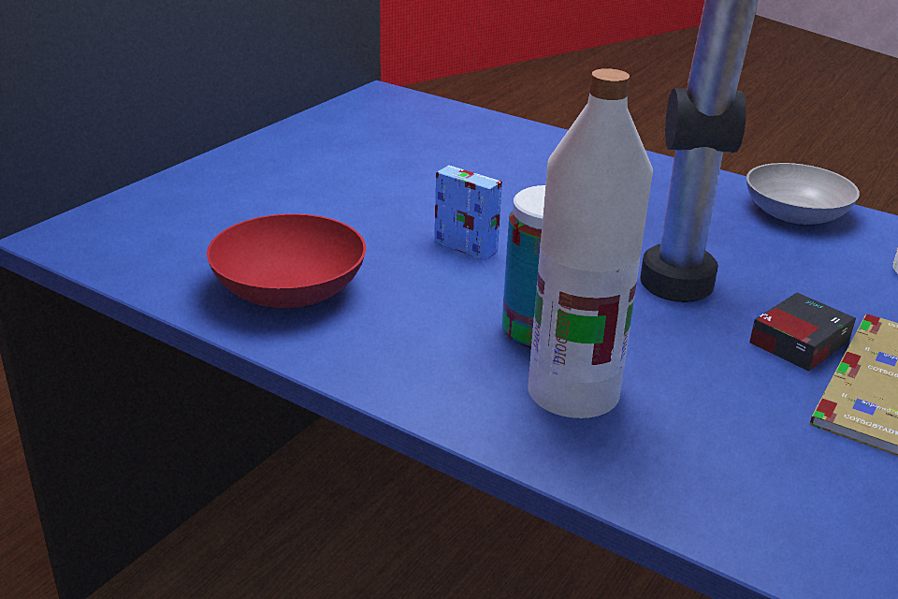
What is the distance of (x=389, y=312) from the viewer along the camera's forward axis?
1.077m

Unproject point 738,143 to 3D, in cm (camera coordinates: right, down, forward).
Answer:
(29.5, -15.9, 102.5)

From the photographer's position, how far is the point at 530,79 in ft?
11.873

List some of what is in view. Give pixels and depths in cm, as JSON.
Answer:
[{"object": "bottle", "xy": [589, 255], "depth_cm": 84.2}, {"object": "bowl", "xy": [801, 192], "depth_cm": 135.0}]

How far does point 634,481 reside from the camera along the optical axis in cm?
85.6

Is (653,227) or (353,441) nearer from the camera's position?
(653,227)

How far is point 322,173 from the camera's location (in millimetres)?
1379

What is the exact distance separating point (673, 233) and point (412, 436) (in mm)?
388

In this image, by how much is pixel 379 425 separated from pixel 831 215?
2.186 feet

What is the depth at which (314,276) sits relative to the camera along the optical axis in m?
1.129

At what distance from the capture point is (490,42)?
12.011 ft

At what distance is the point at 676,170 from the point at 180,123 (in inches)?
27.05

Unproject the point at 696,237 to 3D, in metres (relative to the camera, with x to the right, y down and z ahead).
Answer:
(0.267, -0.067, 1.089)

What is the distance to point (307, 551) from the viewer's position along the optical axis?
160.4 cm

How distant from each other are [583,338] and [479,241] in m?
0.318

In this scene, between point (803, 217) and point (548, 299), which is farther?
point (803, 217)

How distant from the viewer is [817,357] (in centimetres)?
100.6

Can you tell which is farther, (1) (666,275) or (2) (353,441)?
(2) (353,441)
